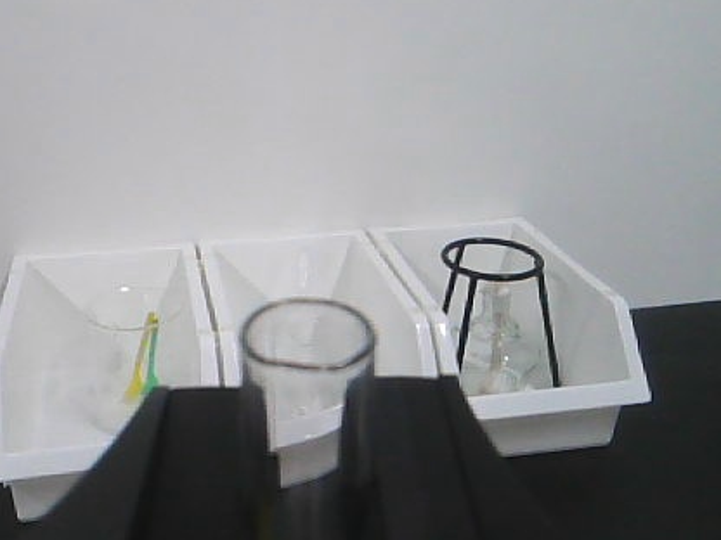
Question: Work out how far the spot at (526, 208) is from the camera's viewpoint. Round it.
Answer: roughly 33 in

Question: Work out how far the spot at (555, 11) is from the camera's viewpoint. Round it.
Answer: roughly 30 in

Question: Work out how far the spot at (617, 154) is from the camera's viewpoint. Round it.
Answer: roughly 33 in

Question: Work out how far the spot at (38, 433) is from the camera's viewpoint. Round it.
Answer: roughly 26 in

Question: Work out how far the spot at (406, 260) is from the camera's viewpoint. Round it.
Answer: roughly 31 in

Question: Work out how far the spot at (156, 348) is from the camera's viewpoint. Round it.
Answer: roughly 26 in

